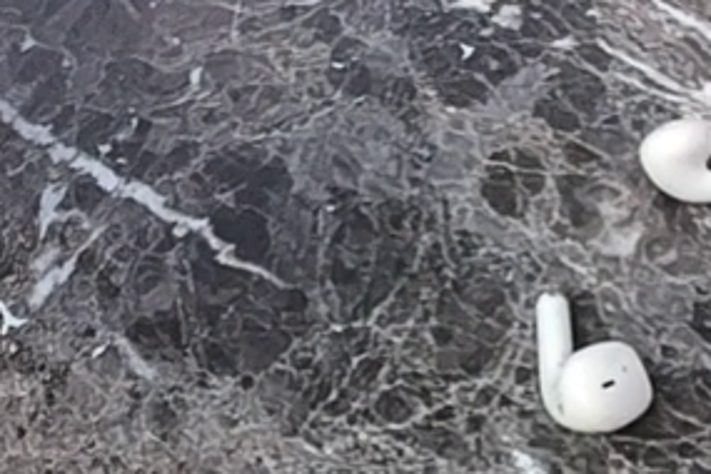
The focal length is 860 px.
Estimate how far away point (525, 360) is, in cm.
16.1
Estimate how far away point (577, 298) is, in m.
0.166
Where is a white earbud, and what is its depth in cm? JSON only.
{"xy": [592, 385], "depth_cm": 14.1}
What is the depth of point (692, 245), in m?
0.167
